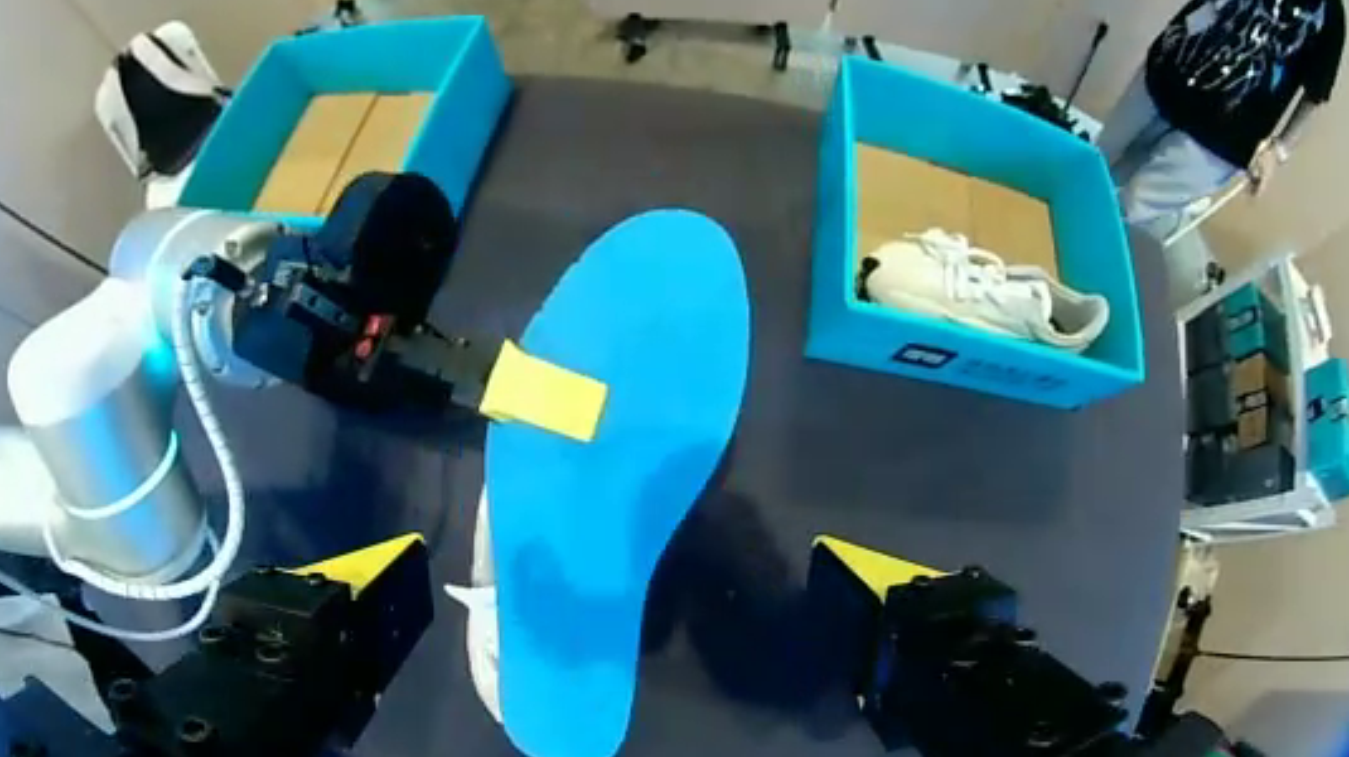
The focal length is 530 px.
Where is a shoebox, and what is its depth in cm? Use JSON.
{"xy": [379, 97], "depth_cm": 66.2}
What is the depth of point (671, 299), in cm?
20.4
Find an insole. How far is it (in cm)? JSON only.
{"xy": [644, 314], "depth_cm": 20.2}
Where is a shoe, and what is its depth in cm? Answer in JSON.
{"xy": [929, 273], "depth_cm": 45.8}
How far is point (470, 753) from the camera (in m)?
0.422
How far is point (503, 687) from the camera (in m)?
0.195
